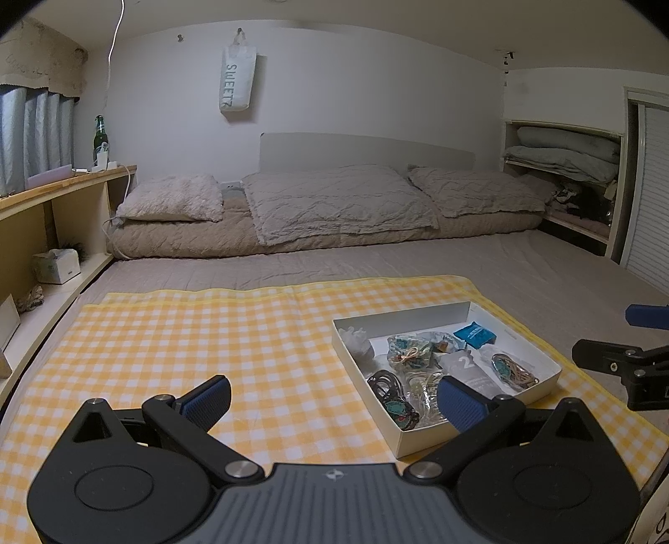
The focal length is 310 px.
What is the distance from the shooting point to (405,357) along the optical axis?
1.559ft

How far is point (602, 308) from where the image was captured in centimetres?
68.6

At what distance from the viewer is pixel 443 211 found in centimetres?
122.2

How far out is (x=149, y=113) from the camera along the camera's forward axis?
980 millimetres

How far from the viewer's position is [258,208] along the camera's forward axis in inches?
41.13

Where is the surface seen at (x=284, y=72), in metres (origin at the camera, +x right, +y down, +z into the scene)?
(-0.219, -1.026, 1.076)

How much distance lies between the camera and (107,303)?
2.015ft

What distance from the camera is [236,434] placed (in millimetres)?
369

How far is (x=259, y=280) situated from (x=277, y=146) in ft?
2.52

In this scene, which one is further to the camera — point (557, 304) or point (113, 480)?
point (557, 304)

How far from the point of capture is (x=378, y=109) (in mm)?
1273

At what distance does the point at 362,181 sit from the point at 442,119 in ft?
2.23

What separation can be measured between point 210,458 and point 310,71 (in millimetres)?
1503

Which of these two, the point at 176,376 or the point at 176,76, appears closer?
the point at 176,376

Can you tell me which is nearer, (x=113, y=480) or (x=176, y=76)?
(x=113, y=480)

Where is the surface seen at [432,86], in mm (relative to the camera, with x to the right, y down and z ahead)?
(514, -1140, 1271)

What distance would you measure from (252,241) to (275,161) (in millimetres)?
512
